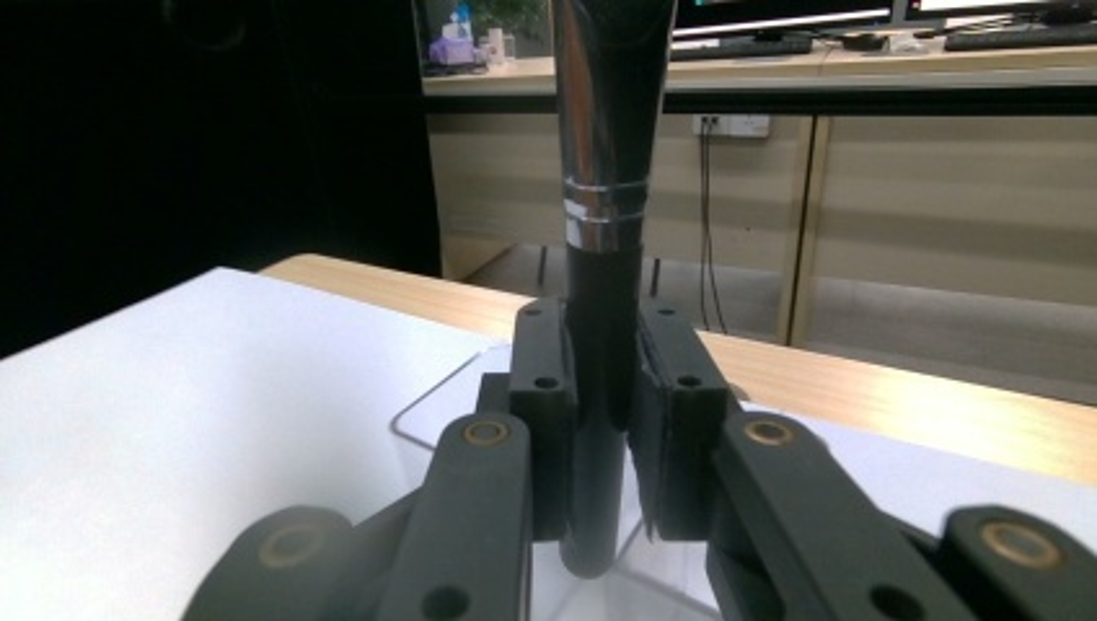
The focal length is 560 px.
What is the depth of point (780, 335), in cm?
152.6
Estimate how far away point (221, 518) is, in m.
0.29
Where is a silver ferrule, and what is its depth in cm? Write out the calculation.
Position in the image: (611, 32)
Edges: (560, 126), (655, 126)
Size in pixels = 655 - 560 = 95 px
Real size ≈ 1.1 cm
Distance from the camera = focal length × real size / size in pixels = 560 × 1.1 / 95 = 6.5 cm
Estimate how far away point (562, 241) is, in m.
1.67
